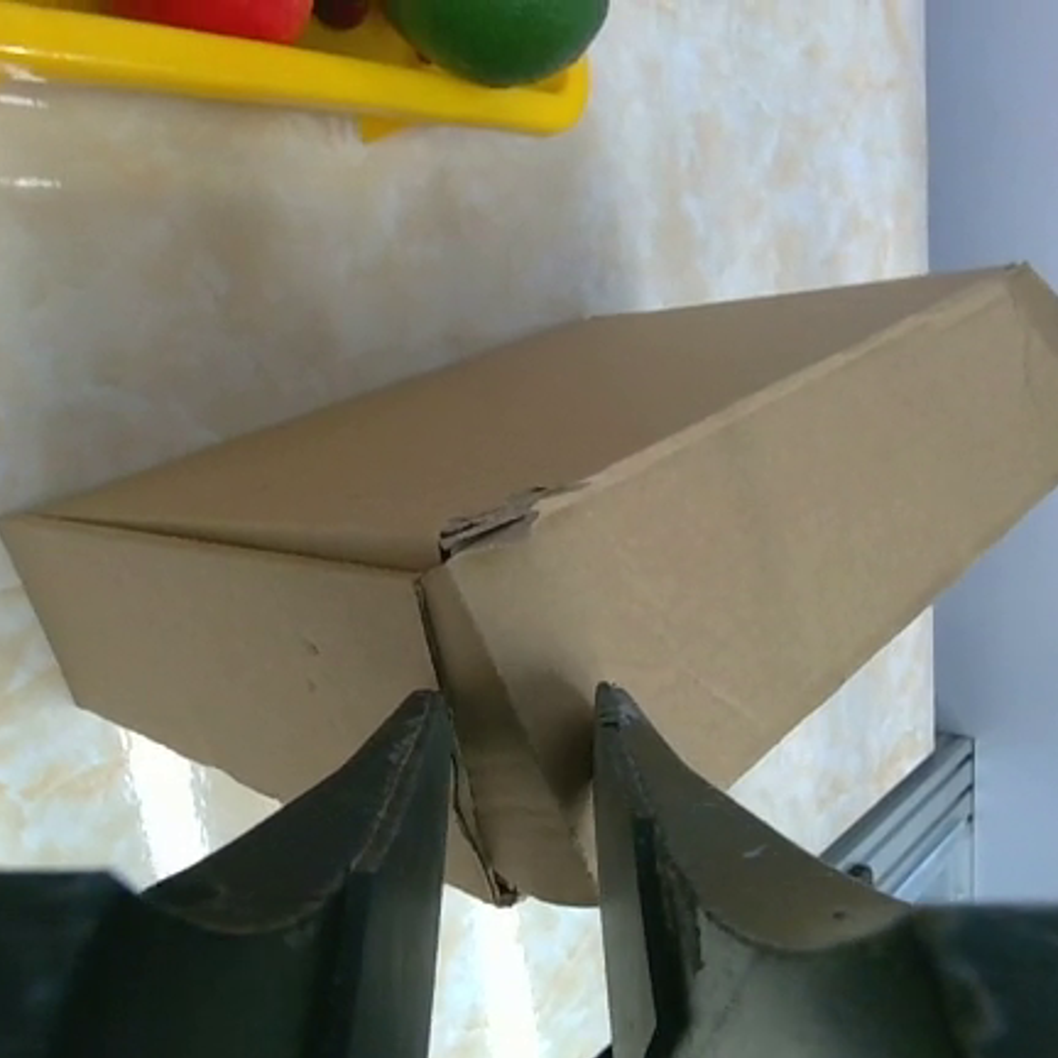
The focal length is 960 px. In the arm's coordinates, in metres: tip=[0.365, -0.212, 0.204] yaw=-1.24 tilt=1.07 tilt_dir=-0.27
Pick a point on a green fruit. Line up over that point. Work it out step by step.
Green fruit: pixel (491, 42)
Spot straight below the gripper: (518, 712)
Offset right in the image ≈ 0.082 m, after correcting for the viewing angle (in raw pixels, the point is left of the landing spot)
Offset up in the image ≈ 0.162 m
Image right, in the arm's axes = (cos(yaw), sin(yaw)) = (cos(-1.24), sin(-1.24)) = (0.325, -0.946)
Image up, in the arm's axes = (-sin(yaw), cos(yaw)) = (0.946, 0.325)
Move = offset right × image right + offset up × image up = 0.082 × (0.325, -0.946) + 0.162 × (0.946, 0.325) = (0.180, -0.025) m
Goal = tip + move = (0.365, -0.212) + (0.180, -0.025) = (0.545, -0.237) m
Distance to move = √(0.180² + (-0.025)²) = 0.182 m
Lined up already (within 0.02 m)? 0.182 ≥ 0.02, so no
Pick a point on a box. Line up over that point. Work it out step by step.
Box: pixel (691, 508)
Spot straight below the gripper: (518, 712)
Offset right in the image ≈ 0.043 m
Offset up in the image ≈ 0.032 m
Image right, in the arm's axes = (cos(yaw), sin(yaw)) = (cos(-1.24), sin(-1.24)) = (0.325, -0.946)
Image up, in the arm's axes = (-sin(yaw), cos(yaw)) = (0.946, 0.325)
Move = offset right × image right + offset up × image up = 0.043 × (0.325, -0.946) + 0.032 × (0.946, 0.325) = (0.044, -0.030) m
Goal = tip + move = (0.365, -0.212) + (0.044, -0.030) = (0.409, -0.242) m
Distance to move = √(0.044² + (-0.030)²) = 0.053 m
Lined up already (within 0.02 m)? 0.053 ≥ 0.02, so no
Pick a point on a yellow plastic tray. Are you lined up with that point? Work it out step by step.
Yellow plastic tray: pixel (361, 72)
Spot straight below the gripper: (518, 712)
Offset right in the image ≈ 0.057 m, after correcting for the viewing angle (in raw pixels, the point is left of the landing spot)
Offset up in the image ≈ 0.155 m
Image right, in the arm's axes = (cos(yaw), sin(yaw)) = (cos(-1.24), sin(-1.24)) = (0.325, -0.946)
Image up, in the arm's axes = (-sin(yaw), cos(yaw)) = (0.946, 0.325)
Move = offset right × image right + offset up × image up = 0.057 × (0.325, -0.946) + 0.155 × (0.946, 0.325) = (0.165, -0.004) m
Goal = tip + move = (0.365, -0.212) + (0.165, -0.004) = (0.530, -0.216) m
Distance to move = √(0.165² + (-0.004)²) = 0.165 m
Lined up (within 0.02 m)? 0.165 ≥ 0.02, so no
